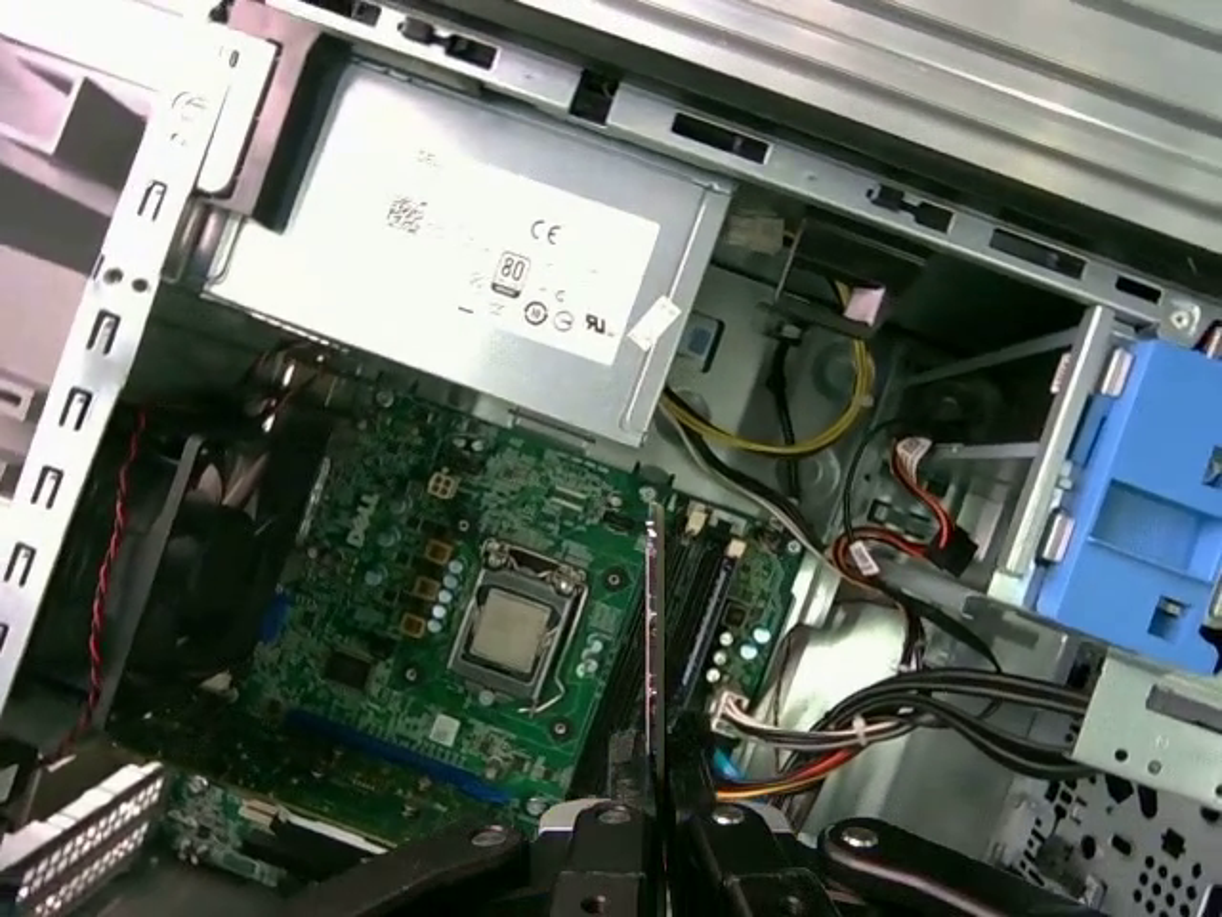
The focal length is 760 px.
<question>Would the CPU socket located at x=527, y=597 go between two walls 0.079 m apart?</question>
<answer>yes</answer>
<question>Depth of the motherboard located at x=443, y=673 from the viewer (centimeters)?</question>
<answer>approx. 35.7 cm</answer>
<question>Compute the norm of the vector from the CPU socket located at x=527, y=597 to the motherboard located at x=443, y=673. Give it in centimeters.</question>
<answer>approx. 5.5 cm</answer>
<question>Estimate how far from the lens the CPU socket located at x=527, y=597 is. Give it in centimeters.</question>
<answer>approx. 35.2 cm</answer>
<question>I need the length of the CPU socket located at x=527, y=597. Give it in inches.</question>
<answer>approx. 2.6 in</answer>
